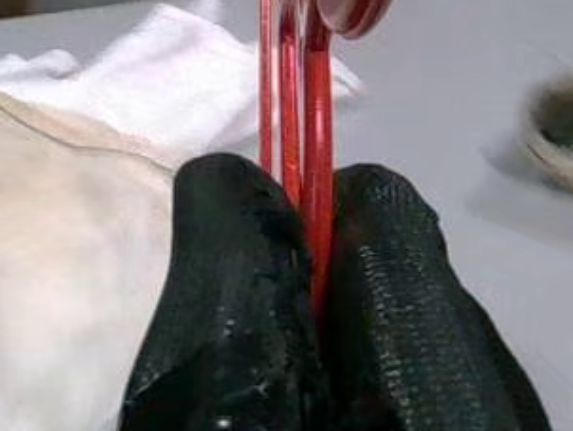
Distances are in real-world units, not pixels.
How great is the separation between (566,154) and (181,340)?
0.309 m

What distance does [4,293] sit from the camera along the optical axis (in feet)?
0.811

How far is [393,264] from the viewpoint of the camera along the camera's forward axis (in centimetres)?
7.2

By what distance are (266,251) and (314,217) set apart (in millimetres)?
16

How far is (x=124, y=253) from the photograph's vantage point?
26.7cm

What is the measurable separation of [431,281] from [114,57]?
1.554ft

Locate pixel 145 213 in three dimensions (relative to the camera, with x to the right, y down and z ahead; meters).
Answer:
(-0.052, -0.001, 0.286)

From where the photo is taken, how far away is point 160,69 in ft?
1.602

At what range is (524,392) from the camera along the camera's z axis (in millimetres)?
65

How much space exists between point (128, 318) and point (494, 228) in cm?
15.1

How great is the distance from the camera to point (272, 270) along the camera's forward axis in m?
0.067

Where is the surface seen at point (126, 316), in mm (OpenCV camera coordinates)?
(-50, 31, 243)

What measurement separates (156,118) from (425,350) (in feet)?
1.204

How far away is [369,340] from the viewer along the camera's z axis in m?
0.067

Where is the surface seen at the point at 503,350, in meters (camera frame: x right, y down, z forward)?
(0.019, 0.011, 0.070)

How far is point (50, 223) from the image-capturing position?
0.282m

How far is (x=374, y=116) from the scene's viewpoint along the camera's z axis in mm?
408
